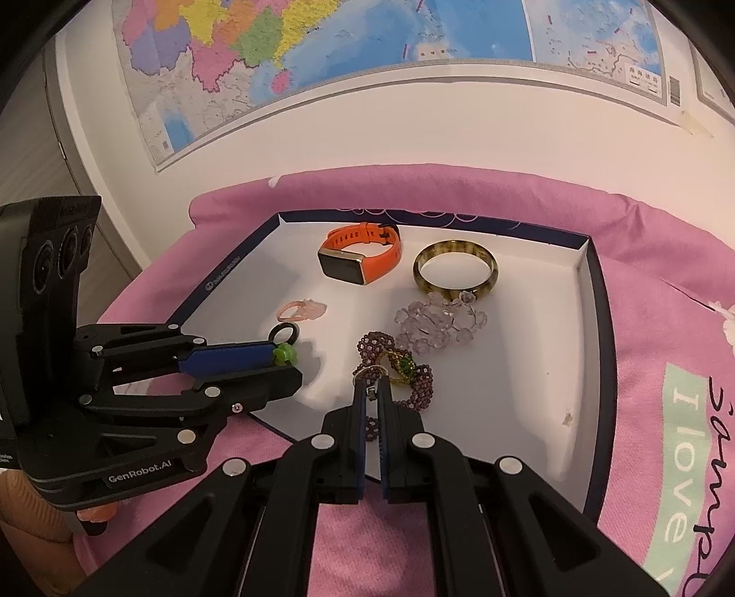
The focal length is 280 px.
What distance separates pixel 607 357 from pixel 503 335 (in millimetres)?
66

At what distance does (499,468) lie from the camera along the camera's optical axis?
0.210 feet

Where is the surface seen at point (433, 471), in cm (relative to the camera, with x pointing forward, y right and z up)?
(6.7, 1.7, -4.2)

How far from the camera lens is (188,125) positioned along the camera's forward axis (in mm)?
345

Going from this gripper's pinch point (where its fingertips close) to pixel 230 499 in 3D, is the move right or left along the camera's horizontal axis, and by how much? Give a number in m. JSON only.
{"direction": "left", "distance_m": 0.036}

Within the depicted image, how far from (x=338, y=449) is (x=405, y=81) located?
0.978ft

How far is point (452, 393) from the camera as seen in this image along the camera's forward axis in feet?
0.459

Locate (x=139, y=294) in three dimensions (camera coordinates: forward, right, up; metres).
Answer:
(0.324, -0.349, 0.036)

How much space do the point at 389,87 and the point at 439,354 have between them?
0.843 ft

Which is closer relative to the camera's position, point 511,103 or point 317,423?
point 317,423

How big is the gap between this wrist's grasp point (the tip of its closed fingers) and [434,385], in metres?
0.038

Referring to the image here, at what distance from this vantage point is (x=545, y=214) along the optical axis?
21.1 cm

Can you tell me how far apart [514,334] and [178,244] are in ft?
1.723

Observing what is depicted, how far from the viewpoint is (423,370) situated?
14.5 cm

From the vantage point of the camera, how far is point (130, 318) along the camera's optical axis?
0.284m

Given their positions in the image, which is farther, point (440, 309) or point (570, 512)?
point (440, 309)

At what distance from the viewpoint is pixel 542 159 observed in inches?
7.73

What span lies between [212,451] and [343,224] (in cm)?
21.8

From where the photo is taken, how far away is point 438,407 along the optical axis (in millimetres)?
136

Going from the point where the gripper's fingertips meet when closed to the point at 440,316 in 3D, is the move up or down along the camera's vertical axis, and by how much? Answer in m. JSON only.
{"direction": "up", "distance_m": 0.037}

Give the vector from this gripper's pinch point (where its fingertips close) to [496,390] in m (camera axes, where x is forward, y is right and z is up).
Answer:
(0.005, 0.066, -0.002)

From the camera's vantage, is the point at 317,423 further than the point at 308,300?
No

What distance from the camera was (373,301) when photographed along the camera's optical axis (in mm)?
197

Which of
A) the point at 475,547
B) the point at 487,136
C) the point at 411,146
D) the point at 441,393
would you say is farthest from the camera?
the point at 411,146

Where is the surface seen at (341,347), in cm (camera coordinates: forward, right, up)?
(17.7, -1.7, -1.9)

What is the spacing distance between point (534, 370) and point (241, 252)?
0.265 metres

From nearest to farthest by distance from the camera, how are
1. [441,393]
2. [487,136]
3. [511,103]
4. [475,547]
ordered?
[475,547]
[441,393]
[511,103]
[487,136]
